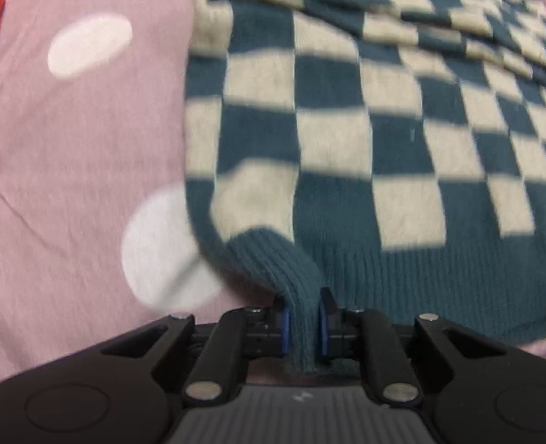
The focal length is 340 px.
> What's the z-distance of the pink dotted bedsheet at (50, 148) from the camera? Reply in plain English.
Estimated at 184 mm.
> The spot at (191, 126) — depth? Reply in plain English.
202 mm, roughly.
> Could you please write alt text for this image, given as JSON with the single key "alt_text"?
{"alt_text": "Black gripper jaws pinching the ribbed edge of a teal and cream checkered knit on pink fabric with white dots"}
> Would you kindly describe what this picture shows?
A black gripper is holding the ribbed edge of a teal and cream checkered knit, which lies on a pink cloth with white dots.
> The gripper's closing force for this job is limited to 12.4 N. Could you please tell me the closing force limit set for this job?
The closing force limit is 12.4 N.
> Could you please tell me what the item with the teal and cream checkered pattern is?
It is a knitted piece of fabric with a ribbed edge, probably a garment such as a sweater.
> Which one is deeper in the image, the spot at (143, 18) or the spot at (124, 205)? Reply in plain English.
The spot at (143, 18) is farther.
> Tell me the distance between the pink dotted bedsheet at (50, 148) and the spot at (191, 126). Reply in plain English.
I'd say 100 mm.
